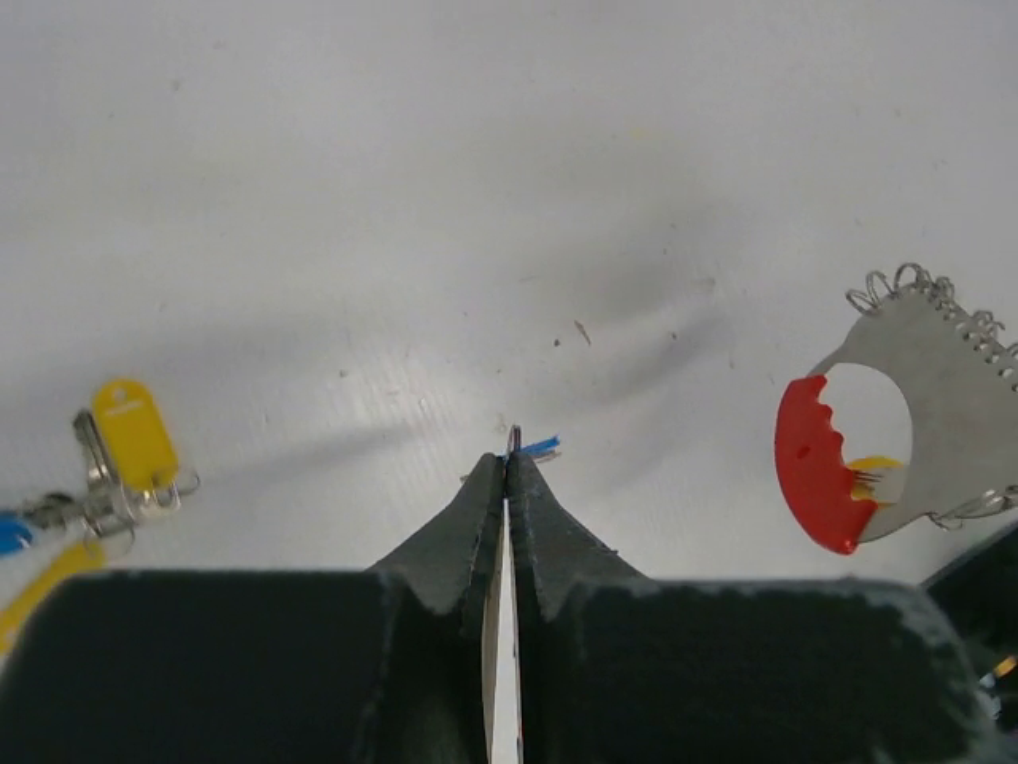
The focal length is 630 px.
The length of the yellow-tagged key located at (124, 413) is what?
=> Approx. 1.9 inches
how far away is the yellow-tagged key located at (124, 413) from the camera in this shot
=> Approx. 10.1 inches
